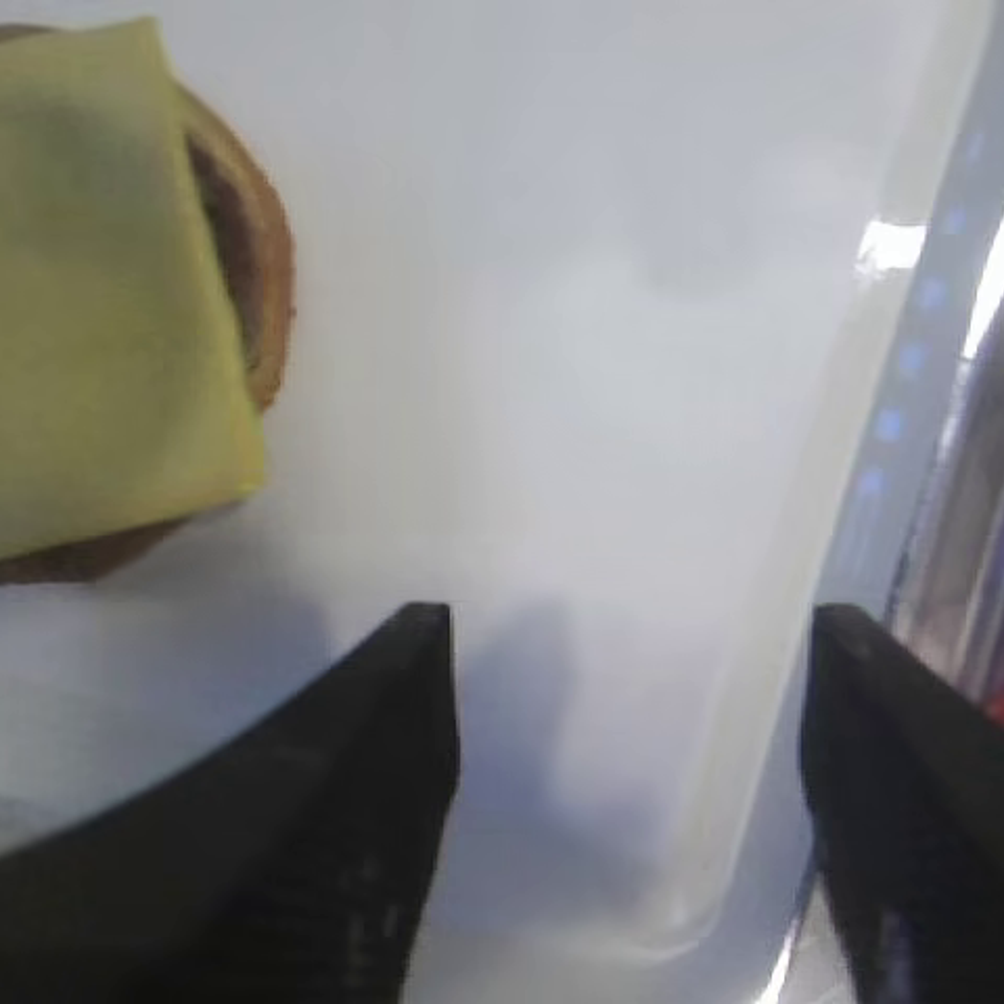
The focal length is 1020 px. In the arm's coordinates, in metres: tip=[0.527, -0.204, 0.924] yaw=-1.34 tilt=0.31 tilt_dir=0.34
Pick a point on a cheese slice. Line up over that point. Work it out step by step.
Cheese slice: at (109, 413)
Where the gripper would land: (647, 558)
Gap right in the picture ~ -0.088 m
Gap up in the picture ~ 0.030 m
Picture right, in the arm's axes = (cos(yaw), sin(yaw)) = (cos(-1.34), sin(-1.34)) = (0.229, -0.973)
Picture up, in the arm's axes = (-sin(yaw), cos(yaw)) = (0.973, 0.229)
Move = gap right * picture right + gap up * picture up = -0.088 * (0.229, -0.973) + 0.030 * (0.973, 0.229) = (0.009, 0.092) m
New position = tip + move = (0.527, -0.204) + (0.009, 0.092) = (0.536, -0.112) m
Length of the move = sqrt(0.009**2 + 0.092**2) = 0.092 m
Lined up before the move (within 0.02 m)? 0.092 >= 0.02, so no
